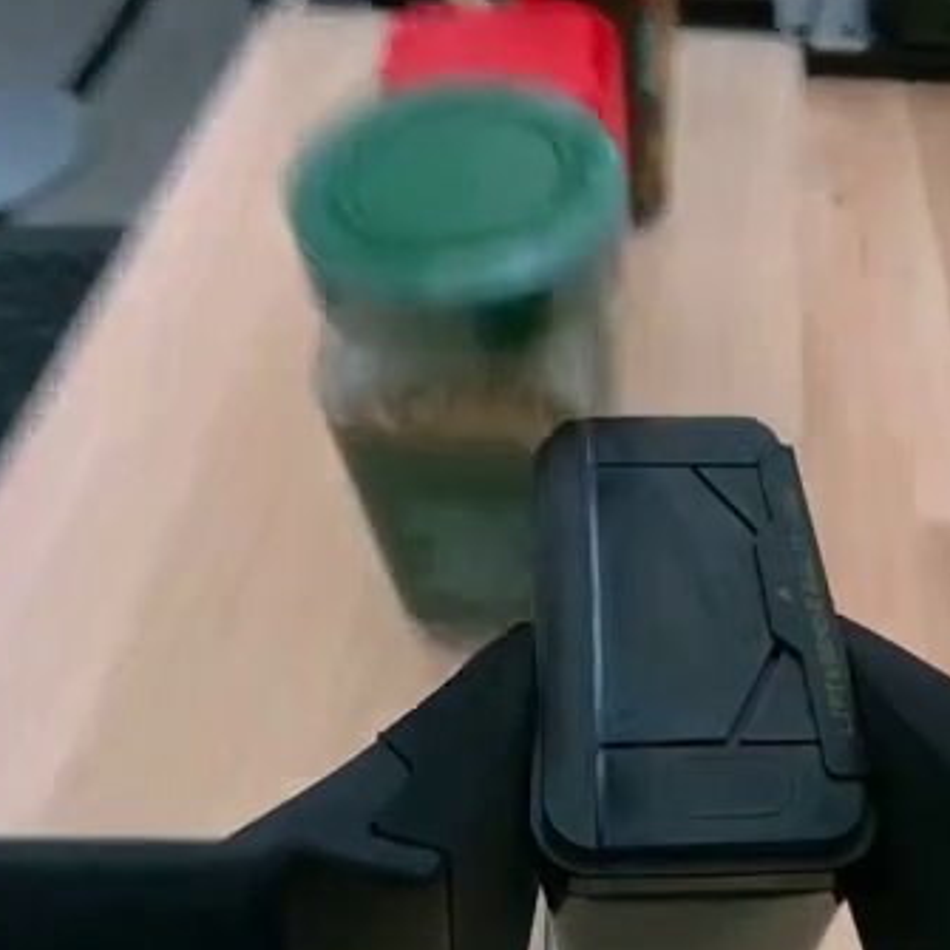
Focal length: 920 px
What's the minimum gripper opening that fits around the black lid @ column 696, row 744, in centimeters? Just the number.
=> 3.0
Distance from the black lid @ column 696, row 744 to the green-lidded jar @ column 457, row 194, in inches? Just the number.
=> 3.0
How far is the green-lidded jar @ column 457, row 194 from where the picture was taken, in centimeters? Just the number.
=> 11.9
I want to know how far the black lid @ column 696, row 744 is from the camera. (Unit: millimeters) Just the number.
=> 83
